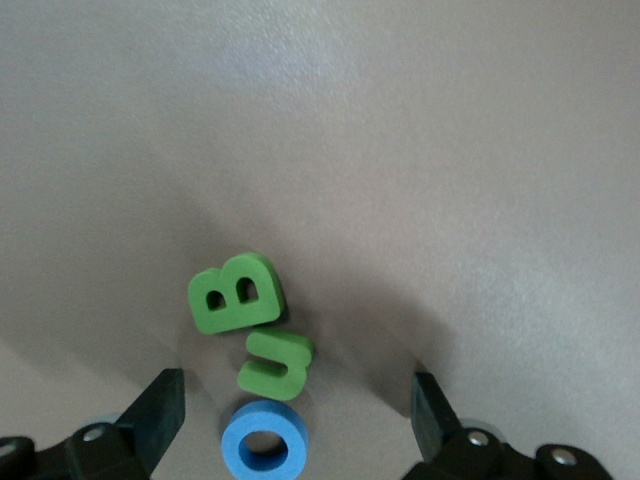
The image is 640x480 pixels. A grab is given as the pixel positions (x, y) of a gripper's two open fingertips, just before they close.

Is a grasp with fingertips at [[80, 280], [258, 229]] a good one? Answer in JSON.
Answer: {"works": false, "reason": "slips"}

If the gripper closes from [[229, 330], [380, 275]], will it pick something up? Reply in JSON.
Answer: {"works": false, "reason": "finger_hits_object"}

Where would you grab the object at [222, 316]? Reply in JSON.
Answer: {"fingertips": [[167, 338], [318, 259]]}

